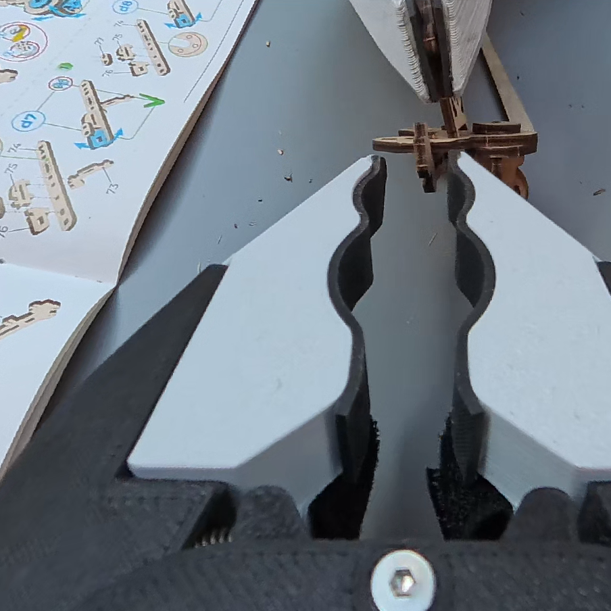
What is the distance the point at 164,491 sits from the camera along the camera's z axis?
72mm

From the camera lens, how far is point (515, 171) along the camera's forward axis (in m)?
0.149

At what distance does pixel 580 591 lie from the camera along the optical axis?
0.051m

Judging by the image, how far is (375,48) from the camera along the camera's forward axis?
215mm

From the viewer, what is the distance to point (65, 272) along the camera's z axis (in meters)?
0.187

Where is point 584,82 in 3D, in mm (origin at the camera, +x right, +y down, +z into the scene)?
(119, -95, 202)

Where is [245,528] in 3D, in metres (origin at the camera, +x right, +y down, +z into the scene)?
(-0.005, 0.023, 0.066)

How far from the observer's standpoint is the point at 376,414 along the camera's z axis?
164mm

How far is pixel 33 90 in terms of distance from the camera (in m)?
0.210

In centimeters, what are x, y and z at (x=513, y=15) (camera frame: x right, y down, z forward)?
(9.5, -13.4, 21.8)

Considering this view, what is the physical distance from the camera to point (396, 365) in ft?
0.552

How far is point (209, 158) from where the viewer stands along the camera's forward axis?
0.656 feet
